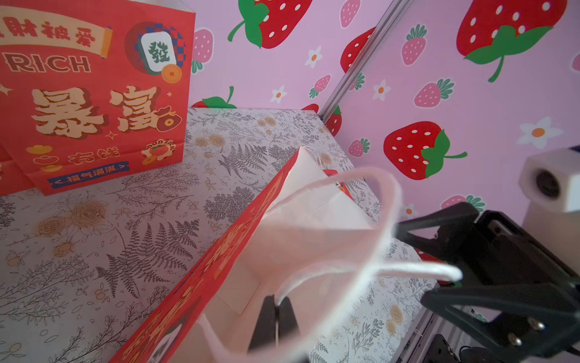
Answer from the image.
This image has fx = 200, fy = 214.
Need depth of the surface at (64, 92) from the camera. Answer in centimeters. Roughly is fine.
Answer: 21 cm
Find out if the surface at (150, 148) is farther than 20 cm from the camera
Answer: yep
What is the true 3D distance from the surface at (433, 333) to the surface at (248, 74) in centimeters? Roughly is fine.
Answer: 77 cm
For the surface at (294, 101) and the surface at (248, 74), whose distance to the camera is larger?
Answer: the surface at (294, 101)
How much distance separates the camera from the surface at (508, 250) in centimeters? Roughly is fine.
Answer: 18 cm
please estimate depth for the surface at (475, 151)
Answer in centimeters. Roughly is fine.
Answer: 53 cm
